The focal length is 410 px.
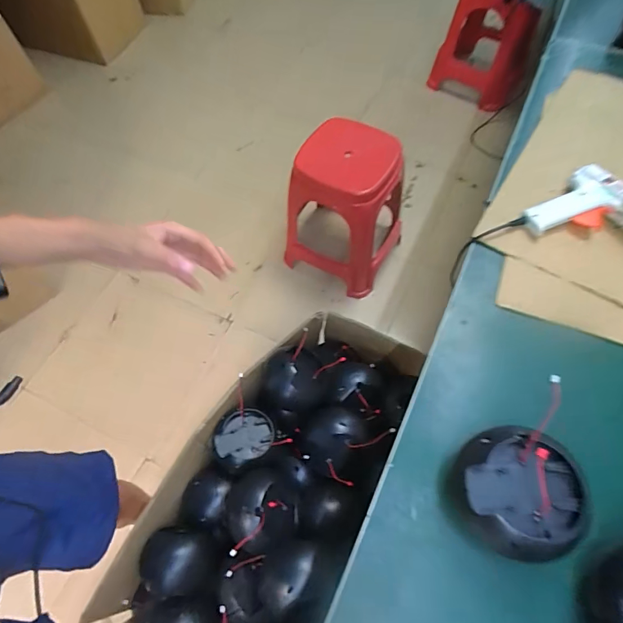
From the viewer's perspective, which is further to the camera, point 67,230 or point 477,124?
point 477,124

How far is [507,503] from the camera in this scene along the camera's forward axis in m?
0.42

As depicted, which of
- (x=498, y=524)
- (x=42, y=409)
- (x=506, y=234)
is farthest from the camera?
(x=42, y=409)

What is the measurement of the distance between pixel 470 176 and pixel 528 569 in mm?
1510

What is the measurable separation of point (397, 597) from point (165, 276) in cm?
125.5

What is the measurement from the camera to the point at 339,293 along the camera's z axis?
1.43 m

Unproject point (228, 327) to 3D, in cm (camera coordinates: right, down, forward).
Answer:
(-28.6, 5.6, 143.7)

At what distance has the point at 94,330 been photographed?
1429 mm

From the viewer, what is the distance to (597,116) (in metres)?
0.78

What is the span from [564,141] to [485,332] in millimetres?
442

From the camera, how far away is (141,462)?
1.22m

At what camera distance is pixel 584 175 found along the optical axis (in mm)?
651

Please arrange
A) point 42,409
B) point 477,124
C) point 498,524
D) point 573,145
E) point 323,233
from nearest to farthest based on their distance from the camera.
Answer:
point 498,524, point 573,145, point 42,409, point 323,233, point 477,124

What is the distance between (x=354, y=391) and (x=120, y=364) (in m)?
0.92

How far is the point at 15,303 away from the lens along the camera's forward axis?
1419 mm

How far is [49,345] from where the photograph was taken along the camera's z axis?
140.2 centimetres

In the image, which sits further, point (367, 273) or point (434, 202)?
point (434, 202)

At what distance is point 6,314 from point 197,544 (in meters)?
1.15

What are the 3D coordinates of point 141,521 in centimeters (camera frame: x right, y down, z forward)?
(-30.4, 37.6, 74.0)

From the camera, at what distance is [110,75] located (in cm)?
206.3

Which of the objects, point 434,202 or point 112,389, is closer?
point 112,389

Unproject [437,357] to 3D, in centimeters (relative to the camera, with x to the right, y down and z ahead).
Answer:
(17.3, 6.4, 56.7)

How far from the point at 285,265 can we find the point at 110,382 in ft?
2.32
